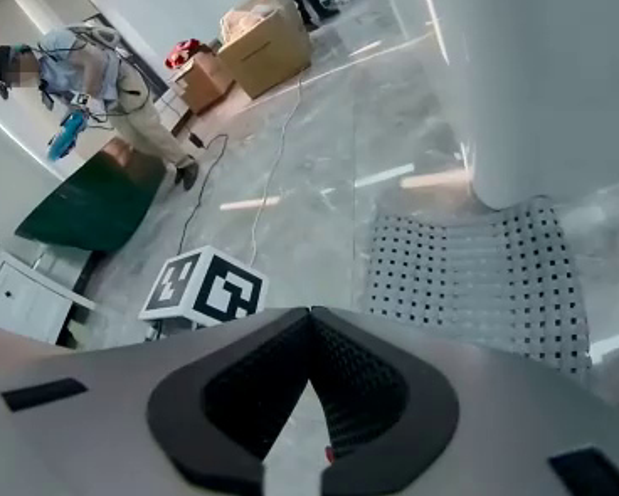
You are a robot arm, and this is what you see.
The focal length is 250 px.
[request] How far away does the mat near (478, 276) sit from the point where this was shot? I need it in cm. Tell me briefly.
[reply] Close to 48.8 cm.
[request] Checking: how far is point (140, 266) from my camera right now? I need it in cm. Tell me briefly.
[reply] Point (140, 266) sits about 134.0 cm away.
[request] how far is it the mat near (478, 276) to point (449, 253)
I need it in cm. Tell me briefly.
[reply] Roughly 8.1 cm in a straight line.
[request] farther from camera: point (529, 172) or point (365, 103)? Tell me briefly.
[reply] That would be point (365, 103).
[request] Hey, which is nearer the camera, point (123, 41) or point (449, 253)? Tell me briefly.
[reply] Point (449, 253), I think.
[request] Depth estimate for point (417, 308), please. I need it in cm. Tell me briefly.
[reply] About 50.6 cm.
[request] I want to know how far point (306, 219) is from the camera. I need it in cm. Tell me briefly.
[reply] The depth is 83.2 cm.
